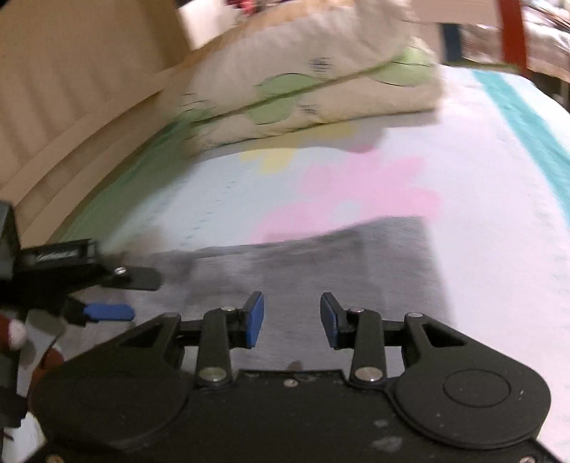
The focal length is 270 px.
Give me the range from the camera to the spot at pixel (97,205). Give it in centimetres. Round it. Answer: Roughly 68 cm from the viewpoint.
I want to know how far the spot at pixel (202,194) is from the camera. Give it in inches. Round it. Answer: The camera is 19 in from the spot at pixel (202,194).
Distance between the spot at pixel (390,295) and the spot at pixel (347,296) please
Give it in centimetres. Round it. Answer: I'd say 4 cm.
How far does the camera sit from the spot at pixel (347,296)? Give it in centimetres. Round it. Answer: Somewhere near 23 cm.
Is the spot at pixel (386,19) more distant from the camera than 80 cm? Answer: No.
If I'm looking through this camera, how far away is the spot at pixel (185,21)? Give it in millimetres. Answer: It's about 758 mm away.
